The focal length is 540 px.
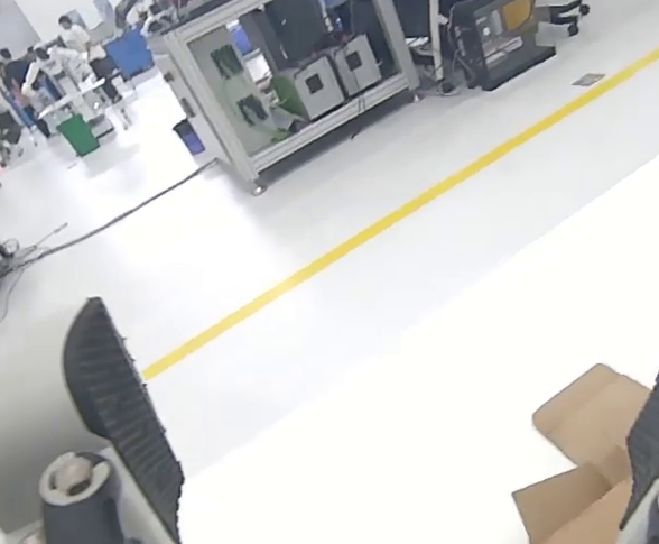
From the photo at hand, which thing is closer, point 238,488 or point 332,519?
point 332,519

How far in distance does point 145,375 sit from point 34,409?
80.24 inches

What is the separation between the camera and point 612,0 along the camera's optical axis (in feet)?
10.735

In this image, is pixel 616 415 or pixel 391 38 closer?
pixel 616 415

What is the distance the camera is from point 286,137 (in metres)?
2.988

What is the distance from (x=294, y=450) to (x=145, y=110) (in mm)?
6371

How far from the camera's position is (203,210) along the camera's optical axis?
123.41 inches

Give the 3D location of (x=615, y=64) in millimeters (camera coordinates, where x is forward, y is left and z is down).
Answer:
(2454, -1336, -977)

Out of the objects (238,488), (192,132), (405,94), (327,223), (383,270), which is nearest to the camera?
(238,488)

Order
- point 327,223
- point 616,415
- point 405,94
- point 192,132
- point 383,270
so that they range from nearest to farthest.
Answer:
point 616,415
point 383,270
point 327,223
point 405,94
point 192,132

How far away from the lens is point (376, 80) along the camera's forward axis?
9.986ft

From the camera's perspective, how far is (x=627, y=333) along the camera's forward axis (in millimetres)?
411

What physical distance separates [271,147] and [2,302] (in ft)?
6.207

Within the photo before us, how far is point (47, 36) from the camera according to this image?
6331 millimetres

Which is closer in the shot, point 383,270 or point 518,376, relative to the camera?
point 518,376

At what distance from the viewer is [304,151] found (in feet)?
10.632

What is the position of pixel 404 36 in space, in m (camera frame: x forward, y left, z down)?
(3.013, -0.410, -1.283)

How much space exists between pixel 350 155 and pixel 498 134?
81.5cm

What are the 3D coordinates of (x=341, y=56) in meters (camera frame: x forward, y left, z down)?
(2.966, -0.067, -1.143)

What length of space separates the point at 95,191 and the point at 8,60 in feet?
9.855

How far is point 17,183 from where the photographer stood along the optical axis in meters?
6.252

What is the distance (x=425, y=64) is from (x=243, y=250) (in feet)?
5.251

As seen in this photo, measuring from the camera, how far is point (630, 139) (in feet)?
6.149
